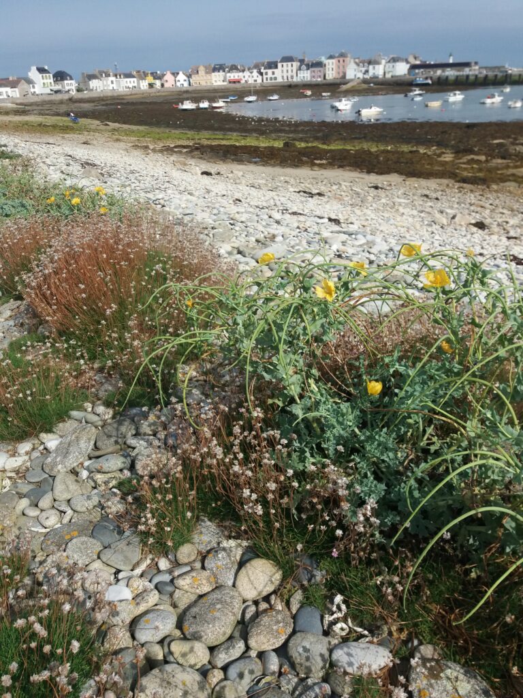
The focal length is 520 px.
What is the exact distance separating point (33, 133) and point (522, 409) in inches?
1185

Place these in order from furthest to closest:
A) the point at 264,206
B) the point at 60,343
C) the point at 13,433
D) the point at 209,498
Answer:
the point at 264,206, the point at 60,343, the point at 13,433, the point at 209,498

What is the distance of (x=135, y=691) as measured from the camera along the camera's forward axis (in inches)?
73.3

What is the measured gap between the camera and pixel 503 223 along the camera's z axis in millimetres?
12633

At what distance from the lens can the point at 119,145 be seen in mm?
24750

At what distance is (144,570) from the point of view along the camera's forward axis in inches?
98.4

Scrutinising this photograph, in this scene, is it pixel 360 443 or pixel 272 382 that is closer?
pixel 360 443

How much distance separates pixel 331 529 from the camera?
2432mm

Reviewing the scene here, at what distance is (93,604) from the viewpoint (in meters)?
2.08

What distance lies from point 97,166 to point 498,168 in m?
15.4

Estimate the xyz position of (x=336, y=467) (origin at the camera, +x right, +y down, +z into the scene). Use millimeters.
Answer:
(344, 543, 2357)

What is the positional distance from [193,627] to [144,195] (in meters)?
9.28

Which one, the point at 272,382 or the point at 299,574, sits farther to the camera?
the point at 272,382

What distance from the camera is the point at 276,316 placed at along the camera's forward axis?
2686mm

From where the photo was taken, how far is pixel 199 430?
2.84 m

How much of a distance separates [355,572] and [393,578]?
8.2 inches

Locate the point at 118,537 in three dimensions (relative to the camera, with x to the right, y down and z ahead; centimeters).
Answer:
(-73, 97, 264)

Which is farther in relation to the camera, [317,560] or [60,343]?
[60,343]

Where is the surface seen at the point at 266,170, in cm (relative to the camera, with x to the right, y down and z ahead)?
(19, -678, 1962)

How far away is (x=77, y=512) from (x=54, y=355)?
4.97ft

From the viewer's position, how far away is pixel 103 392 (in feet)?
12.5

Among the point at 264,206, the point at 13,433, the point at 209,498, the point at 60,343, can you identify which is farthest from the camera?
the point at 264,206

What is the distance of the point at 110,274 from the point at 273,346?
2374 mm
